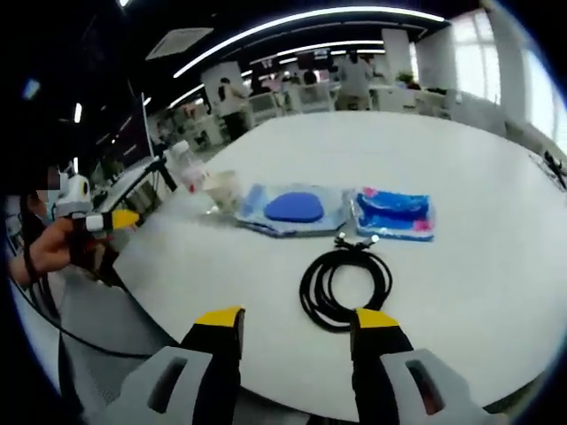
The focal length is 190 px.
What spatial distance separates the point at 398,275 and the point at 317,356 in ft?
0.463

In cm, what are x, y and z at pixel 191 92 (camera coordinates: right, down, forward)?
(-254.5, -325.7, 340.9)

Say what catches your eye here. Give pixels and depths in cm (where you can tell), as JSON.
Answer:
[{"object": "pouch", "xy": [288, 208], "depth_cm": 33.6}, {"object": "cable", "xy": [345, 283]}]

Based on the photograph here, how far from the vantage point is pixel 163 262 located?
0.324 m

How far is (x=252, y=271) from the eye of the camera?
26.7cm

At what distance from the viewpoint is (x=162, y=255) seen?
34.2cm

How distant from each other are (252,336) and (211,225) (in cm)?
25.7

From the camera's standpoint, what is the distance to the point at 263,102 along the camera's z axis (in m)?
2.458

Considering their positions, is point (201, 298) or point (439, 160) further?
point (439, 160)

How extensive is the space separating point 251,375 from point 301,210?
0.874 ft

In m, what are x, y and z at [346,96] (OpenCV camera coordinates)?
(0.821, -1.867, 2.287)

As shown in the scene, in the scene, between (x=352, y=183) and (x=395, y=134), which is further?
(x=395, y=134)

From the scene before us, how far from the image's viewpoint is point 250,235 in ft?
1.070

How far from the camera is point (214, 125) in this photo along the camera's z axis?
3302 millimetres

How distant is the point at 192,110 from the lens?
364.5cm

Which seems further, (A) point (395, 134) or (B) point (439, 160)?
(A) point (395, 134)

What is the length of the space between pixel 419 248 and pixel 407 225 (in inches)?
1.76

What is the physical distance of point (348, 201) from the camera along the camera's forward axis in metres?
0.296
